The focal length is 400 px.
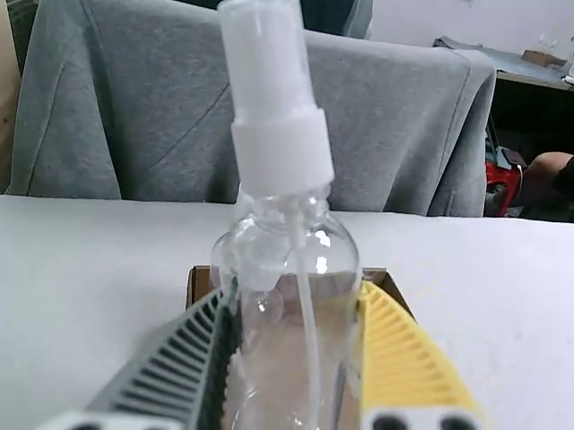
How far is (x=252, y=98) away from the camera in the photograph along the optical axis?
93 millimetres

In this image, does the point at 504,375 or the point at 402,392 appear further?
the point at 504,375

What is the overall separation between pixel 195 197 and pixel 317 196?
1.463 feet

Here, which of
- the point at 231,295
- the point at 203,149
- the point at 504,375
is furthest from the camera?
the point at 203,149

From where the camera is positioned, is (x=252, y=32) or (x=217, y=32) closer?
(x=252, y=32)

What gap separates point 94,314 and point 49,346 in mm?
39

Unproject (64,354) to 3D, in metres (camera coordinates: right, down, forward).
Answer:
(-0.166, 0.101, 0.301)

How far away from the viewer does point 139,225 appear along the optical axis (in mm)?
441

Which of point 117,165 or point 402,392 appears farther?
point 117,165

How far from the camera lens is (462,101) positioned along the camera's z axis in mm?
527

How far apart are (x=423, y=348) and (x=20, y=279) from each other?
1.221ft

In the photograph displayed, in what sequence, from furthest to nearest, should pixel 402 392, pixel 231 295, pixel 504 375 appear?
pixel 504 375 > pixel 231 295 > pixel 402 392

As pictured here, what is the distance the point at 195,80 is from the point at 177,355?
0.415 meters

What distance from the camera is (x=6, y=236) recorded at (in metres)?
0.392

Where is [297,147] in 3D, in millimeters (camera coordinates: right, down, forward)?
(2, -17, 96)

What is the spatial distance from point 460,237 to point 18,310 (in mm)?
498

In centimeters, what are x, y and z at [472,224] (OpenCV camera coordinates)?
(25.9, 0.9, 57.1)

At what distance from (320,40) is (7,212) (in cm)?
38.3

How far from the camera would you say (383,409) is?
0.076 meters

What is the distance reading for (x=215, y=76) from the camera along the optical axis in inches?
17.83

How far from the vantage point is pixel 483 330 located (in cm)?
40.5

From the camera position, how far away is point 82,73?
0.440 m

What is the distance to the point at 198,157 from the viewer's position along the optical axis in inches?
19.79
